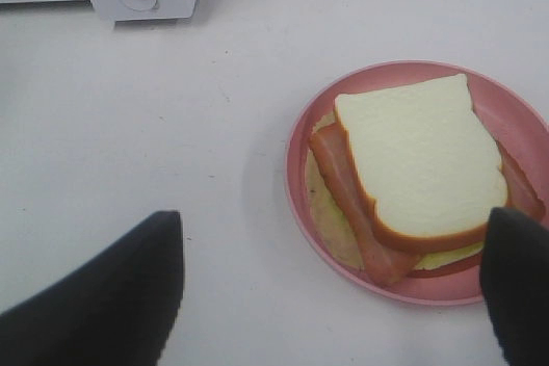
the pink plate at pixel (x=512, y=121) left-right relation to gripper: right
the sandwich ahead of fingertips along the gripper's axis (mm): 214
the pink plate forward distance from tips along the gripper's axis (mm): 288
gripper lateral delta to the sandwich (mm): right: 56
